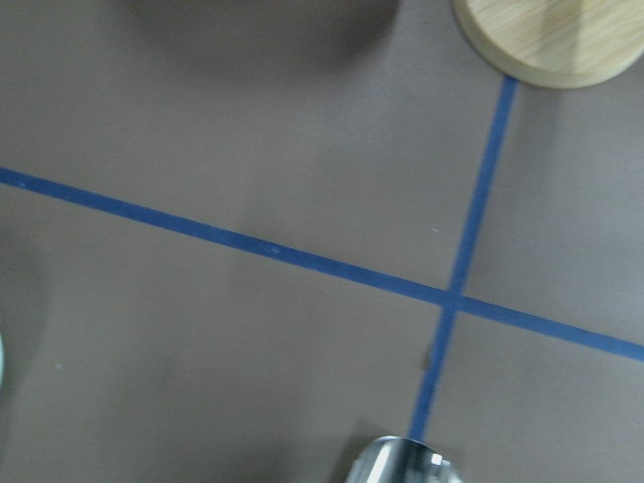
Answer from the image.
Q: what is distance between the surface at (494, 256) and the surface at (447, 417)
Answer in m. No need to be exact. Tell me briefly.
A: It's about 0.11 m.
Q: Next, the distance between the surface at (208, 277) and the surface at (499, 202). Answer in m. No need to be exact. Tell me briefly.
A: That's roughly 0.20 m.
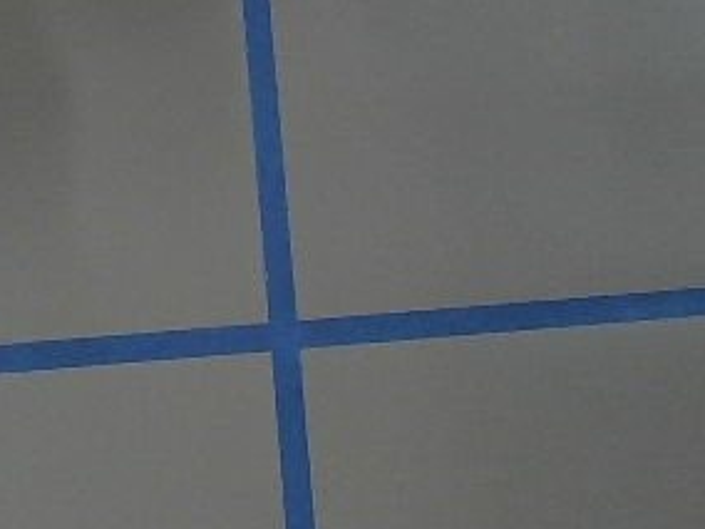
Q: what is distance between the surface at (155, 232) and the surface at (68, 279)
Answer in m. No need to be exact. Tell me briefly.
A: It's about 0.03 m.
Q: Next, the distance between the surface at (567, 194) and the surface at (249, 490). Answer in m. No need to be exact. Tell me briefly.
A: That's roughly 0.15 m.
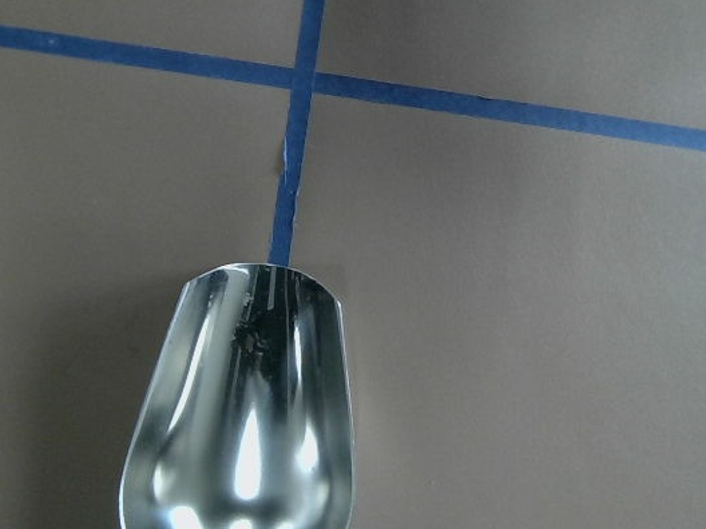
Q: what is distance between the surface at (559, 195) and the surface at (658, 74)
Answer in m. No need to be exact. Tell me briefly.
A: It's about 0.08 m.
Q: Next, the distance between the surface at (613, 118) and the surface at (169, 243). Answer in m. No need to be exact. Tell me briefly.
A: That's roughly 0.23 m.
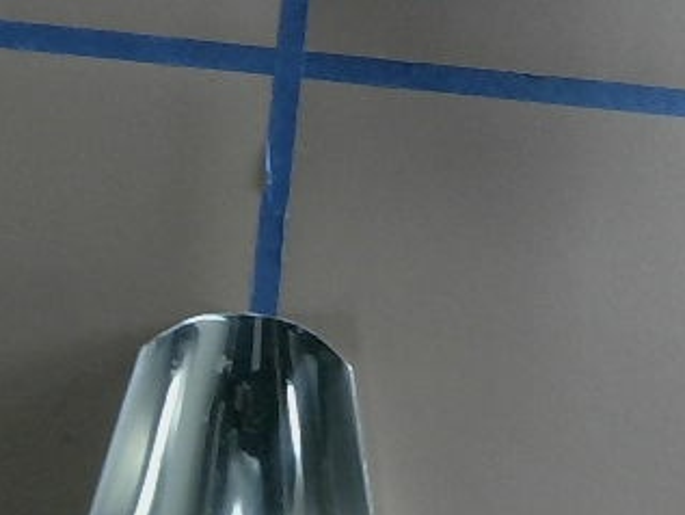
Q: what is distance between the surface at (46, 394) and the surface at (316, 83)
Answer in m. No need to be exact. Tell me briefly.
A: It's about 0.15 m.
Q: Next, the distance between the surface at (119, 163) and the surface at (435, 148). Answer in m. No need to be exact. Tell me briefly.
A: That's roughly 0.12 m.
